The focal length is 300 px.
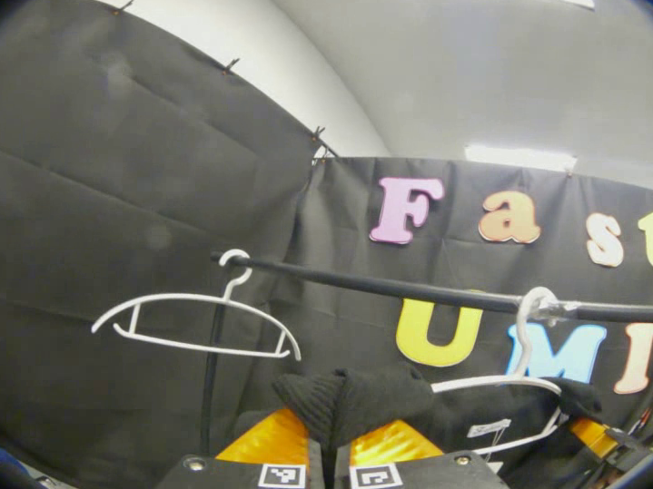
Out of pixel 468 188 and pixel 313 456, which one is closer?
pixel 313 456

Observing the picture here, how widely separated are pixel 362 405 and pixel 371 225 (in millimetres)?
1088

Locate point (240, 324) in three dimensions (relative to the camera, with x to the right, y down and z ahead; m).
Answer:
(-0.331, 0.348, 1.037)

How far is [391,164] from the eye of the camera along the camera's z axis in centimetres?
125.8

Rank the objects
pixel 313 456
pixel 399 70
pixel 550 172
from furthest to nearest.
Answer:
pixel 399 70 > pixel 550 172 > pixel 313 456

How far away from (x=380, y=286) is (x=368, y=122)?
2.588 metres

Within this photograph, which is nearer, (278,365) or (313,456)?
(313,456)

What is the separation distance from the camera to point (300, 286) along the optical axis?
1.134 meters

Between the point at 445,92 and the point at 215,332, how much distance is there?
2.736 metres

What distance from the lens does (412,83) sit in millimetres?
2144

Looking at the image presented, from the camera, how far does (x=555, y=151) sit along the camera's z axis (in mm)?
2089

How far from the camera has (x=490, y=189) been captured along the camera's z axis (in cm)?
100.6

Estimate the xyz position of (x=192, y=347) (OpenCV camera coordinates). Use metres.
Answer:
(-0.226, 0.199, 0.424)

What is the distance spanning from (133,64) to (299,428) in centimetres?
114.3

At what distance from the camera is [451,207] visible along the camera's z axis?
3.467ft

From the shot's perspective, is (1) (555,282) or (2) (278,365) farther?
(2) (278,365)

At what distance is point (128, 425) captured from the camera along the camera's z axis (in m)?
0.616

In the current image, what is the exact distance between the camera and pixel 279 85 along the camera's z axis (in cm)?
140.3

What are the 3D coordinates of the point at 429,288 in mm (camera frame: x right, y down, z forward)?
(103, 50, 276)

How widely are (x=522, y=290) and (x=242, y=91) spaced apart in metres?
1.403

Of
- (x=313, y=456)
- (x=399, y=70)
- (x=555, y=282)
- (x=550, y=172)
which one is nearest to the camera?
(x=313, y=456)

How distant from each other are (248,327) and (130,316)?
0.477m

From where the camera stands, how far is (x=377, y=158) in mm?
1310
